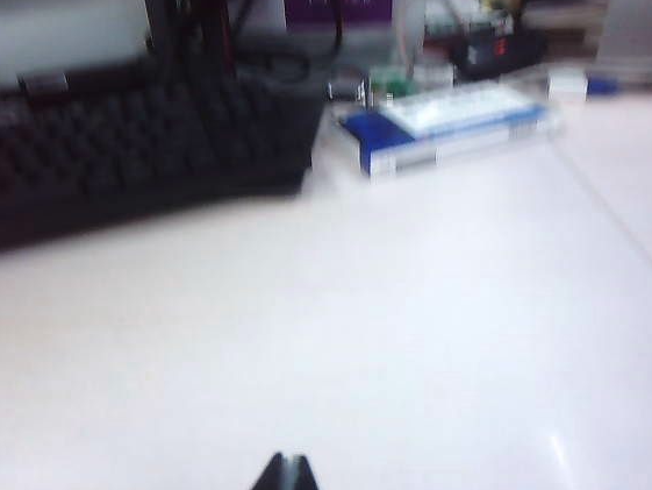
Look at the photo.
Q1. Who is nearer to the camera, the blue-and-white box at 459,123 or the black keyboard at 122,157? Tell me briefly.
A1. Going with the black keyboard.

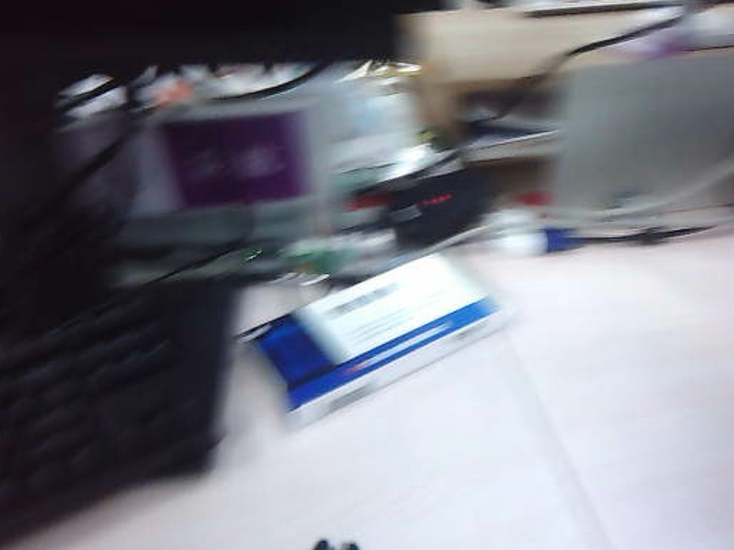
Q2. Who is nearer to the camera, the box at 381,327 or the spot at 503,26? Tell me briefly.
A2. Going with the box at 381,327.

